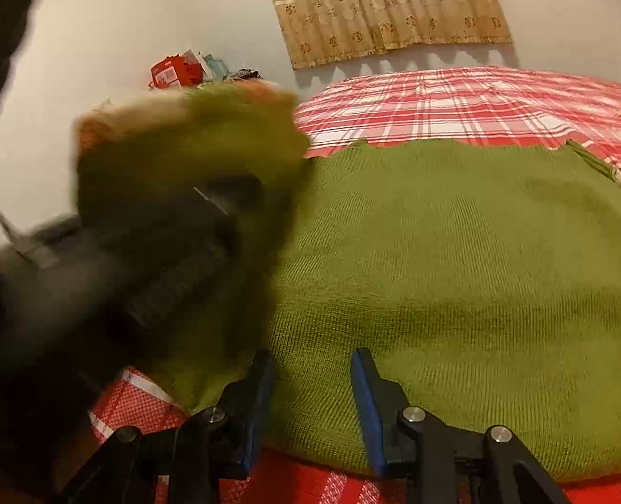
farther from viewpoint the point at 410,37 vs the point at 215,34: The point at 215,34.
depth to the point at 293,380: 4.3 in.
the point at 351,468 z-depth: 3.2 in.
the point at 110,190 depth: 3.4 in.
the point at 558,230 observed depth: 5.0 in.
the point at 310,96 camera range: 80.3 in.
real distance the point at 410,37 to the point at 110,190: 80.5 in.
